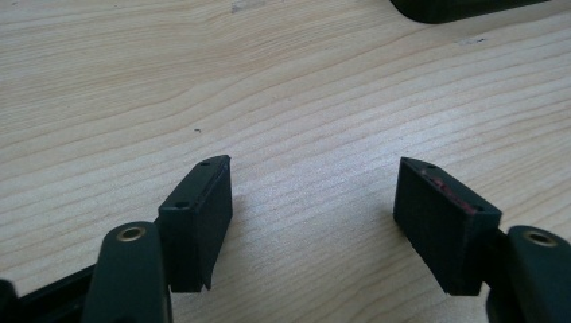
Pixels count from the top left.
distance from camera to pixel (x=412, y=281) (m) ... 0.100
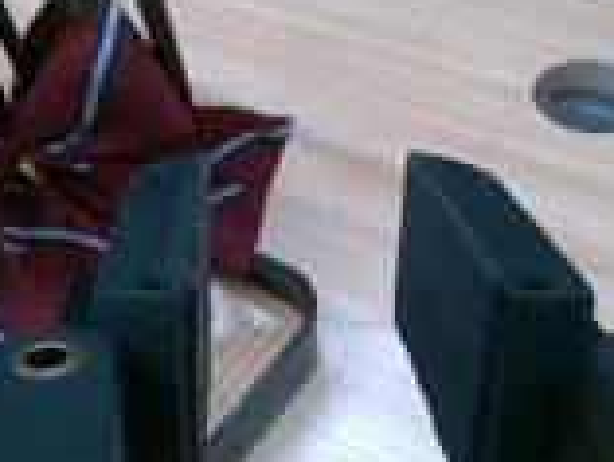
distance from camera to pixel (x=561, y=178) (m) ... 0.356
